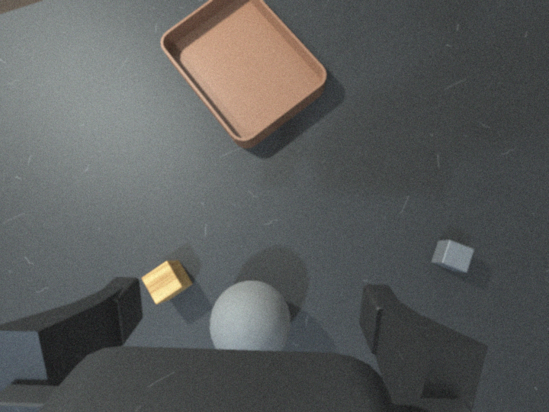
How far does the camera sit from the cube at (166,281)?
Approx. 22.3 centimetres.

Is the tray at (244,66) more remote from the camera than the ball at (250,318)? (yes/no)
Yes.

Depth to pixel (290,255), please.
Approx. 24.2 centimetres.

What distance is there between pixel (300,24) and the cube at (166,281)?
Approx. 25.7 centimetres.

